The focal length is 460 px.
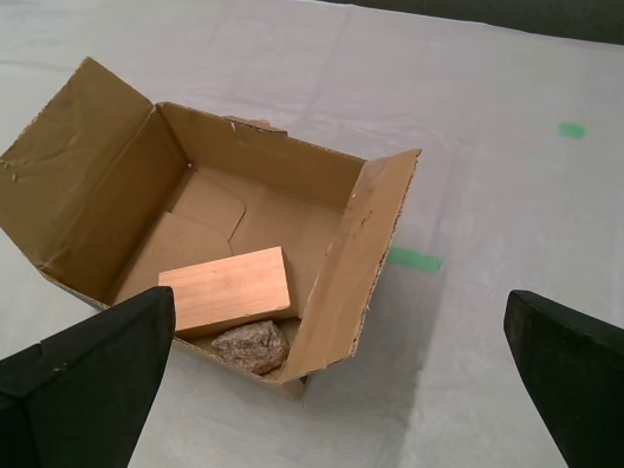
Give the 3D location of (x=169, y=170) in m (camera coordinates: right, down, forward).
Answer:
(-0.159, -0.071, 0.507)

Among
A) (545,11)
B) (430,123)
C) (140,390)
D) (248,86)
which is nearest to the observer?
(140,390)

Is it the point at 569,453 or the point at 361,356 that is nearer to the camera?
the point at 569,453

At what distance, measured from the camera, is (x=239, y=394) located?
0.419 m

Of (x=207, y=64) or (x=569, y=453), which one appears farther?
(x=207, y=64)

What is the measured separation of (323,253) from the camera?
0.470 meters

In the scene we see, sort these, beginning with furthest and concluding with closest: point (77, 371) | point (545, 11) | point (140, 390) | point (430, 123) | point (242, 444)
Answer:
point (545, 11) → point (430, 123) → point (242, 444) → point (140, 390) → point (77, 371)

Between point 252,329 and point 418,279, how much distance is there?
171 millimetres

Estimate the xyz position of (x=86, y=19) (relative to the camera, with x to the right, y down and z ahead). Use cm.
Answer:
(-35.7, -34.0, 70.4)

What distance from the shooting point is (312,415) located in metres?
0.406

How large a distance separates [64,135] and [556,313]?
1.327 ft

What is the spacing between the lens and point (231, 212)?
0.503 m

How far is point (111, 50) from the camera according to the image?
2.174ft

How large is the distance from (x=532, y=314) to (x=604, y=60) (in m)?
0.612

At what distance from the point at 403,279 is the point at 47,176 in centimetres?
33.7

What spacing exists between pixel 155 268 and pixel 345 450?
25.7 centimetres

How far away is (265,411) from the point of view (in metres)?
0.410

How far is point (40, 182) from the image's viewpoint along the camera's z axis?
0.372 m

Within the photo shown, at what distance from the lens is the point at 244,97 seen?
593 millimetres

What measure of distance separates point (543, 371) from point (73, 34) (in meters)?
0.799

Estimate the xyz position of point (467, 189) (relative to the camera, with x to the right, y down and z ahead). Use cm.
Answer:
(17.0, -4.8, 50.2)

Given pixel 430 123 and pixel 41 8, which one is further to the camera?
pixel 41 8

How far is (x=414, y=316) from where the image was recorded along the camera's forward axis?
1.448 ft
